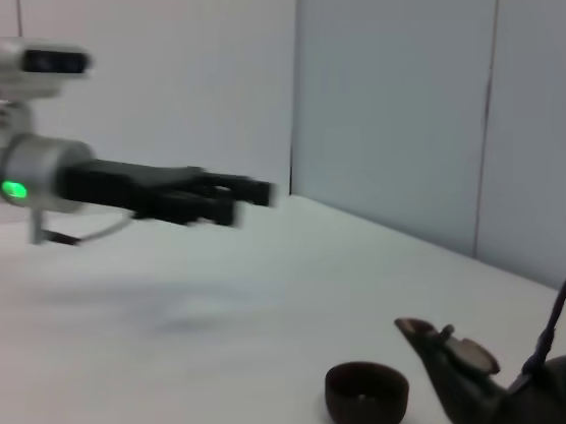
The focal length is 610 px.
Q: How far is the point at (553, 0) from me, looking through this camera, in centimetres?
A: 59.5 centimetres
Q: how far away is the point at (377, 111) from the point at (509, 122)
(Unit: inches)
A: 8.5 inches
